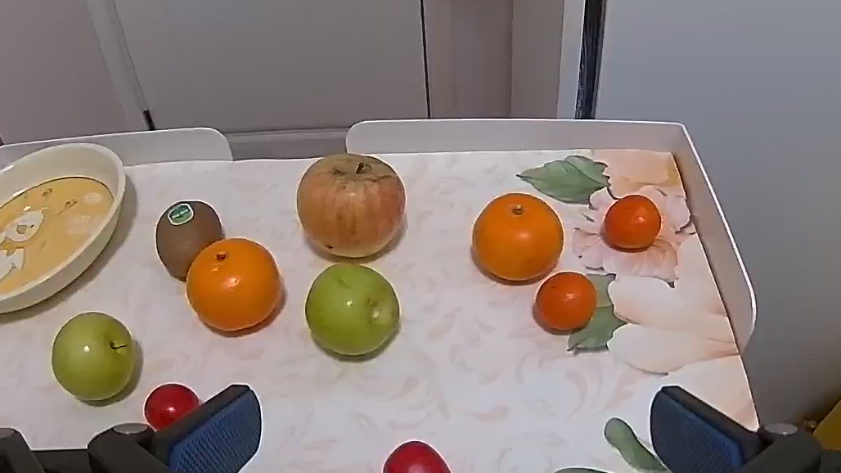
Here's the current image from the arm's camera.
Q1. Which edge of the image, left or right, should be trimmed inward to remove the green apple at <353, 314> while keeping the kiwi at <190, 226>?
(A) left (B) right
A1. (B) right

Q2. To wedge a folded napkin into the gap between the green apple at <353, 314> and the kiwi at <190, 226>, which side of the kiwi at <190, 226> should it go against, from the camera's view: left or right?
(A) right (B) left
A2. (A) right

